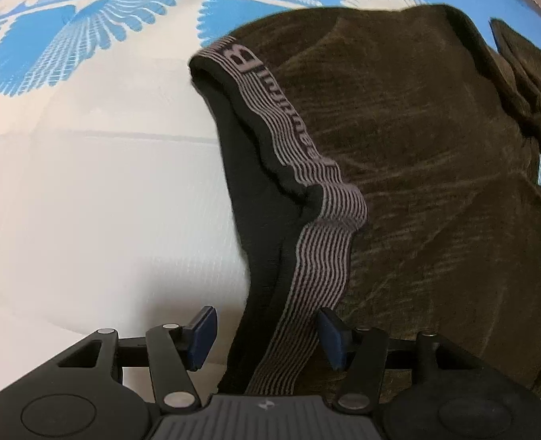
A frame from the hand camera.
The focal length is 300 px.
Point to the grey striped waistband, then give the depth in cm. (317,183), 18.0 centimetres
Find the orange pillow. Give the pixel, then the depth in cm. no orange pillow in this image
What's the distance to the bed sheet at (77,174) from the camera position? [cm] 16.7
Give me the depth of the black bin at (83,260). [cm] not visible
